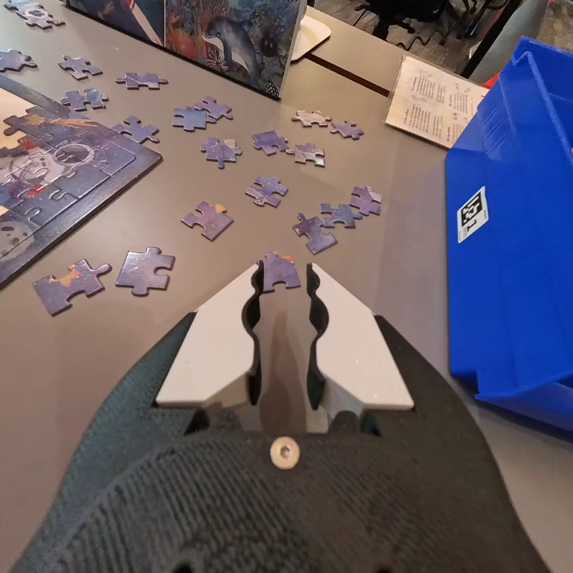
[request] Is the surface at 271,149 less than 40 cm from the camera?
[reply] Yes.
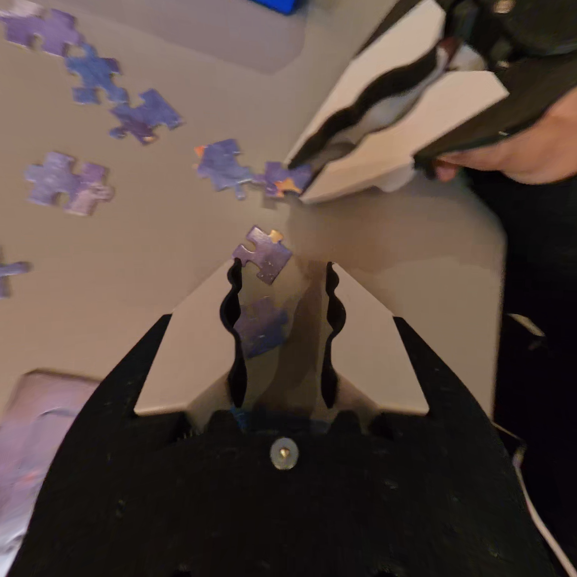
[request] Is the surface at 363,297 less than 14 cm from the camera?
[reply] Yes.
